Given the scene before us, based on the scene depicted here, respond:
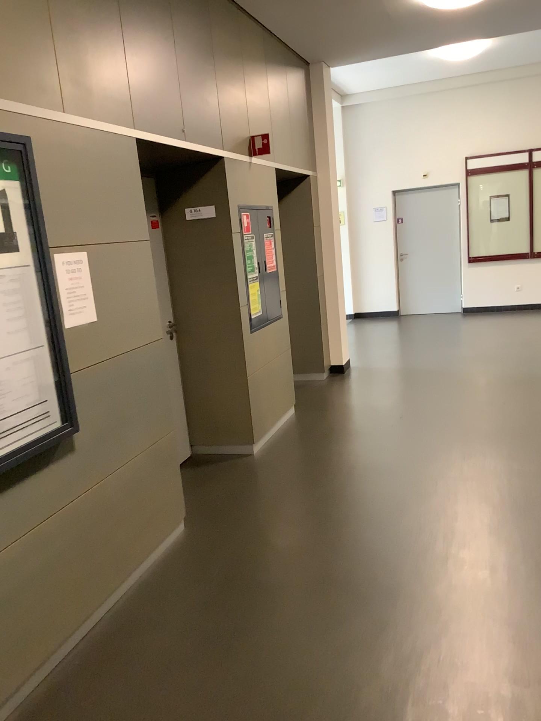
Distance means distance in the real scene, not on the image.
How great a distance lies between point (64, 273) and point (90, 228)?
28 centimetres

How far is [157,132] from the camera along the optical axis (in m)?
3.12

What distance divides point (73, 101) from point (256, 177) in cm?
224

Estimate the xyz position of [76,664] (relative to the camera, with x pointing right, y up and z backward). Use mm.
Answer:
(-747, -1208, -2316)

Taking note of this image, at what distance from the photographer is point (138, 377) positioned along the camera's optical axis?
2.95 m

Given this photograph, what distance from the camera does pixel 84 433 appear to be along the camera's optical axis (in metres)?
2.53

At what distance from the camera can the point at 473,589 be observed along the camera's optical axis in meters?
2.55

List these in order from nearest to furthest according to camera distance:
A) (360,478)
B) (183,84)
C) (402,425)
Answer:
(183,84) < (360,478) < (402,425)

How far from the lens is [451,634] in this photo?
2297 millimetres

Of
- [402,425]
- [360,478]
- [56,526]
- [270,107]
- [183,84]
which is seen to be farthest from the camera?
[270,107]

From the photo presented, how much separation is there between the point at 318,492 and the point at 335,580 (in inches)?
36.8

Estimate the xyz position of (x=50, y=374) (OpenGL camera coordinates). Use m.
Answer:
(-0.82, -0.08, -2.25)

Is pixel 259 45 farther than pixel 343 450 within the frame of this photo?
Yes

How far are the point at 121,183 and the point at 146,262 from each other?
1.36 ft

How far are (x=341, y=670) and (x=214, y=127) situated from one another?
3136 millimetres

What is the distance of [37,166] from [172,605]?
1902 mm

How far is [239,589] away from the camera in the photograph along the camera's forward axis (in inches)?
107

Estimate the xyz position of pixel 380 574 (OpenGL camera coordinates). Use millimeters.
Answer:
(504, -1008, -2717)

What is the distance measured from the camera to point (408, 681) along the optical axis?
2088mm

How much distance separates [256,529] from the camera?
10.6 feet

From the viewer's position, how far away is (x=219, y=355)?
424cm

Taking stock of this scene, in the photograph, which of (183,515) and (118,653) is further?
(183,515)
